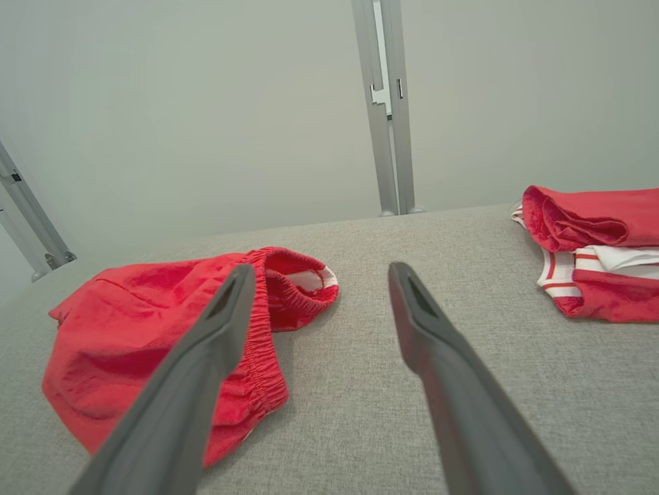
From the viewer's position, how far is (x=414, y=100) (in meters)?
0.645

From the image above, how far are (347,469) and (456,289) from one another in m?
0.167

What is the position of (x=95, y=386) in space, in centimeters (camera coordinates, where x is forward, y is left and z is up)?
(20.1, 14.7, -8.7)

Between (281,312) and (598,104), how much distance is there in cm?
67.8

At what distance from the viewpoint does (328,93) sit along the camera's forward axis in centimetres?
65.9

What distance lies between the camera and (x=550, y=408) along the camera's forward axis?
0.646 ft

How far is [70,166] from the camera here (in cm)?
82.8

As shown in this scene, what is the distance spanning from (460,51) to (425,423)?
615 mm

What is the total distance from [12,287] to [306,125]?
84.7 centimetres

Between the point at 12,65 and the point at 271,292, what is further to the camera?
the point at 12,65

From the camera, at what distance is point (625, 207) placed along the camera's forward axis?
0.264 metres

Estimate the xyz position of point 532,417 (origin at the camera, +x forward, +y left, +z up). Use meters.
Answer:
(0.195, -0.114, -0.096)

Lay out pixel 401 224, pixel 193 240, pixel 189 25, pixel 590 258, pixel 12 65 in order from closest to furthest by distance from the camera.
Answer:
pixel 590 258 < pixel 401 224 < pixel 193 240 < pixel 189 25 < pixel 12 65

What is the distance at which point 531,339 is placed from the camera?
9.33 inches

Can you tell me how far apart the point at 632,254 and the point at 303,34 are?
604mm

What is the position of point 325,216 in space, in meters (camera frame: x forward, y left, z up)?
(0.794, 0.011, 0.071)

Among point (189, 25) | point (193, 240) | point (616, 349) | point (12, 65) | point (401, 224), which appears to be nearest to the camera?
point (616, 349)

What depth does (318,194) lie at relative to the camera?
0.768 meters

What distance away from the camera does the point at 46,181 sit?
86.5cm

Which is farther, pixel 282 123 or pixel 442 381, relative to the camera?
pixel 282 123

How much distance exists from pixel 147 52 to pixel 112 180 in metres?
0.338

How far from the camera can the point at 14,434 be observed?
0.252 m

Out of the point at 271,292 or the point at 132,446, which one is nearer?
the point at 132,446
